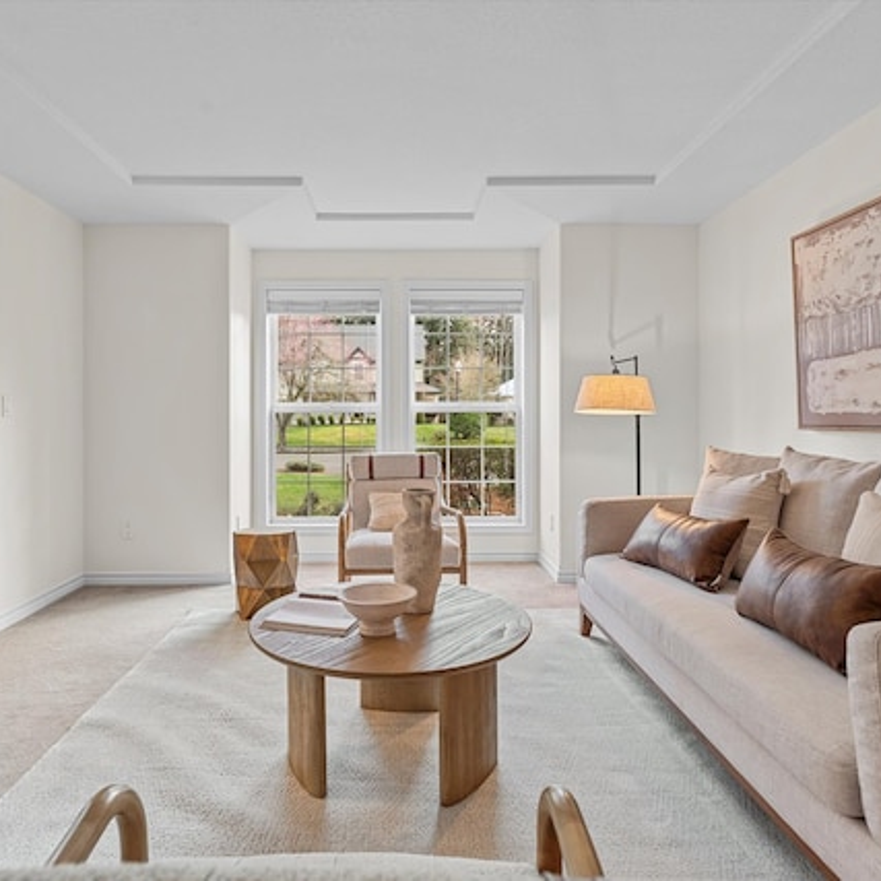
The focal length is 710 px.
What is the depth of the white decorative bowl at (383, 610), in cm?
215.8
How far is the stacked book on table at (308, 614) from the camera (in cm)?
233.8
